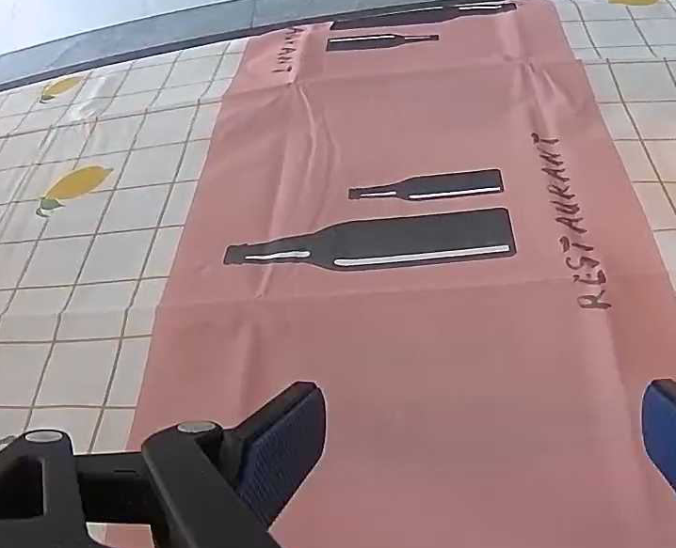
Can you see whether the pink mat at <406, 276> or the table at <10, 164> is farther from the camera?
Answer: The table.
Can you tell how far the point at <423, 36> is from the camera?
Answer: Approx. 60.6 cm.
I'm trying to figure out if the point at <613, 112> or the point at <129, 108> is closer to the camera. Which?
Answer: The point at <613, 112>.
How much distance separates the camera from the point at <554, 537>?
Answer: Approx. 27.7 cm.
Which is at a greater distance from the camera, the point at <324, 484> or the point at <577, 154>?
Answer: The point at <577, 154>.
